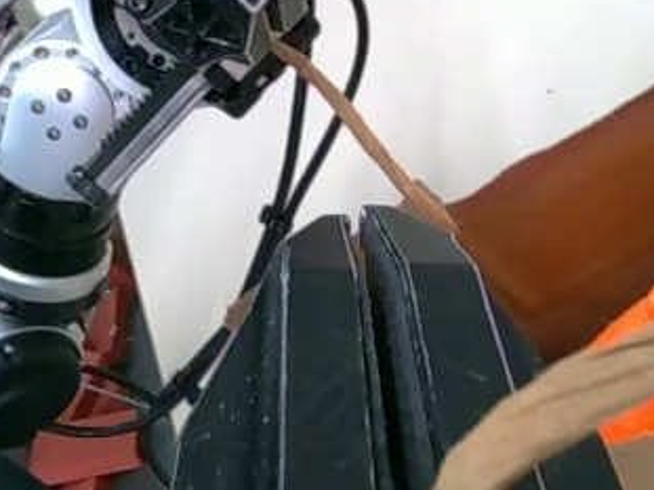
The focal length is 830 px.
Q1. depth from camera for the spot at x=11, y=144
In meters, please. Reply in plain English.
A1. The camera sees the spot at x=11, y=144 at a depth of 0.294 meters.

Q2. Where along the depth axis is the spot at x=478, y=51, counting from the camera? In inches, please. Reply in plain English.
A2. The distance between the lens and the spot at x=478, y=51 is 19.2 inches.

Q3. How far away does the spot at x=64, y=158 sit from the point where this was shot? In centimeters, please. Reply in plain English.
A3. The spot at x=64, y=158 has a depth from the camera of 29.7 centimeters.

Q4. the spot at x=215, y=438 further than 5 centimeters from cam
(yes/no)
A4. Yes

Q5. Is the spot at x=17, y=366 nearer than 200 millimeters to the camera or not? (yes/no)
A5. No

